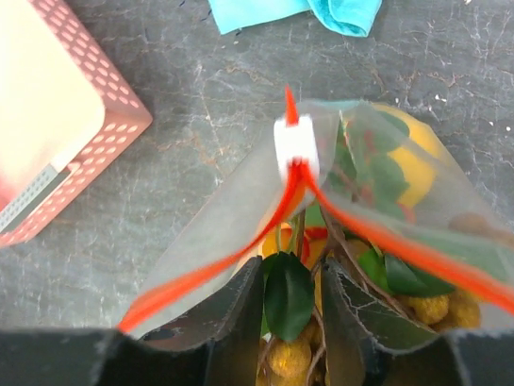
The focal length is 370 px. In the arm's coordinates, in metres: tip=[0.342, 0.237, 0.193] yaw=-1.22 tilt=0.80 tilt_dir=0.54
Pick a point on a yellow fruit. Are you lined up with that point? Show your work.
Yellow fruit: pixel (289, 360)
Where the gripper would land if it went straight down: (291, 261)
Error right in the image ~ -0.002 m
Error up in the image ~ -0.045 m
Image right, in the arm's axes = (cos(yaw), sin(yaw)) = (cos(-1.22), sin(-1.22)) = (0.344, -0.939)
Image up, in the arm's axes = (-sin(yaw), cos(yaw)) = (0.939, 0.344)
Move = error right * image right + error up * image up = -0.002 * (0.344, -0.939) + (-0.045) * (0.939, 0.344) = (-0.043, -0.014) m
Target = tip + move = (0.342, 0.237) + (-0.043, -0.014) = (0.299, 0.223) m
Length of the move = sqrt((-0.043)**2 + (-0.014)**2) = 0.045 m
Lined up (within 0.02 m)? 0.045 >= 0.02, so no
